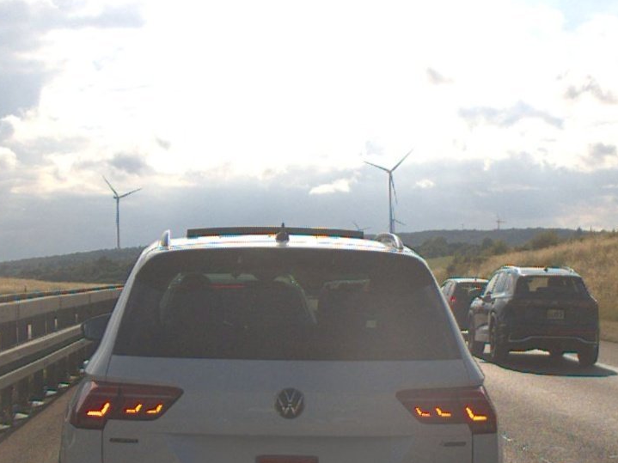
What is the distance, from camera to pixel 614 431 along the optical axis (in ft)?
44.8

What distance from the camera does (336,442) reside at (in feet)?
16.8

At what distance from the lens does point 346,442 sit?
5.12 metres

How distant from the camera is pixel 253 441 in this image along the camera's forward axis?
5.09m

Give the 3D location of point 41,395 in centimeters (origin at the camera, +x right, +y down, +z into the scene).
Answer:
(-343, 201, 1768)

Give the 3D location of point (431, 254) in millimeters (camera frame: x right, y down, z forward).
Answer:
(491, 88, 5580)

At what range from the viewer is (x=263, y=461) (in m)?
5.09

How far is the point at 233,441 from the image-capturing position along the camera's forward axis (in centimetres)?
513

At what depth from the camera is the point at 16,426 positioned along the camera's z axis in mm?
14110

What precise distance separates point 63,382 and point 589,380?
7.72 m

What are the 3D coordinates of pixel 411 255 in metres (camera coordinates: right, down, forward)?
(0.39, 0.09, 5.25)

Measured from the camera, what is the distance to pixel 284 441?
5096 millimetres

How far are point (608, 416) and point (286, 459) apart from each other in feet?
35.2

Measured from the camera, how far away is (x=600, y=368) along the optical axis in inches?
931
